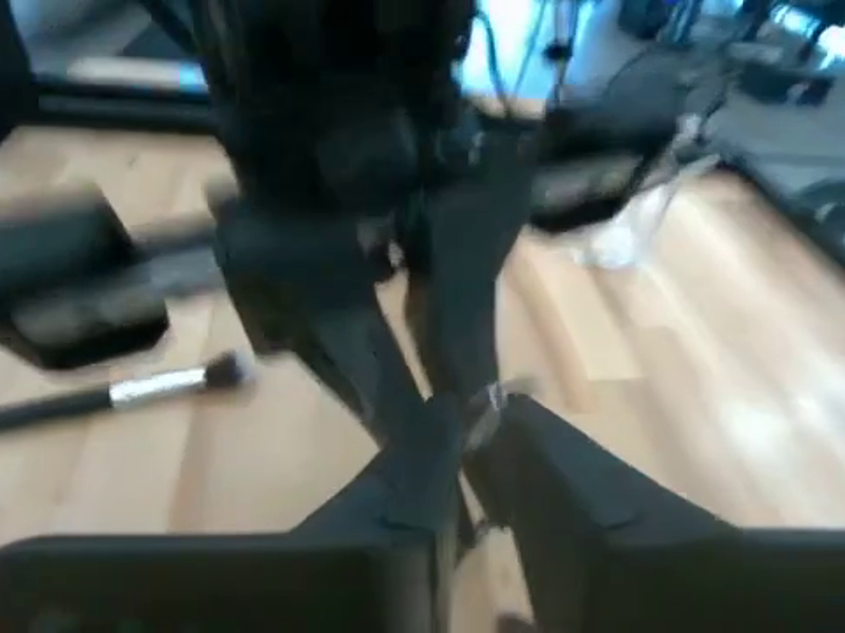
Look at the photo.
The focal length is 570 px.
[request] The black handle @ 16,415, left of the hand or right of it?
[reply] left
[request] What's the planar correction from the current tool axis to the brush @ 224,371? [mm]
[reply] left: 122mm and down: 80mm
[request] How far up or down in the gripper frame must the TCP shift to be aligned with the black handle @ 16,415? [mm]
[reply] down: 84mm
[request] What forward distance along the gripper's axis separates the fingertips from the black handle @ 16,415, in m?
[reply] about 0.145m
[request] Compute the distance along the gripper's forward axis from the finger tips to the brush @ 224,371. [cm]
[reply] about 18.6cm
